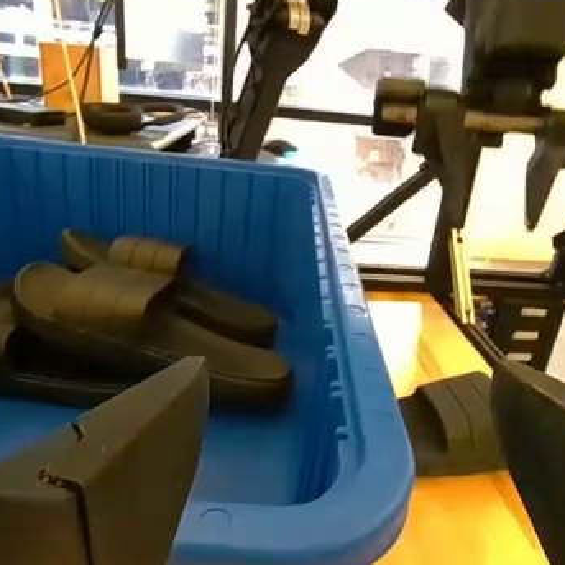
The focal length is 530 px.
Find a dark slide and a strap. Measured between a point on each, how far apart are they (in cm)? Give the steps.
Dark slide: pixel (230, 316), depth ≈ 57.3 cm
Strap: pixel (143, 253), depth ≈ 56.9 cm
Difference in the image plane ≈ 11.4 cm
Depth difference = 57.3 - 56.9 = 0.4 cm
Total distance = √(difference in the image plane² + depth difference²) = √(11.4² + 0.4²) = 11.4 cm
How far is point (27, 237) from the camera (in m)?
0.586
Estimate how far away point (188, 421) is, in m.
0.090
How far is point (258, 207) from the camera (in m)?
0.612
